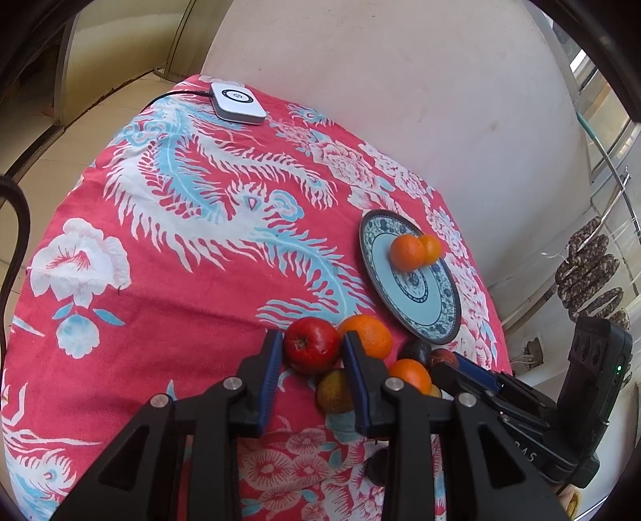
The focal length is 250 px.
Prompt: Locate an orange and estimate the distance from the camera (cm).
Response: <369, 335>, 12.8 centimetres

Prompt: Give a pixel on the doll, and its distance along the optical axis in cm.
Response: I can't find the doll in this picture.

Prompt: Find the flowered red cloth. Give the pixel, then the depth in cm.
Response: <168, 248>, 12.4 centimetres

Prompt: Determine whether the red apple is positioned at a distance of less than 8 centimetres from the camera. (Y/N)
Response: N

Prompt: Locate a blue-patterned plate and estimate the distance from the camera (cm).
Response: <435, 309>, 22.5 centimetres

